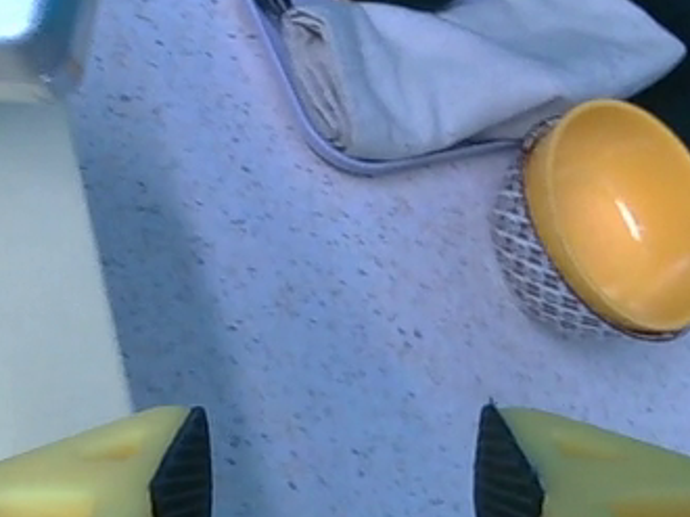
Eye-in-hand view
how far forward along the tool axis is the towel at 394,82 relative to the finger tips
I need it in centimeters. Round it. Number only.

32

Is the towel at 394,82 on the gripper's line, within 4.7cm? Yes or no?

no

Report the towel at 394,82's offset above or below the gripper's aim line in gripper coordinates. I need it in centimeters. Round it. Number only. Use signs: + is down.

8

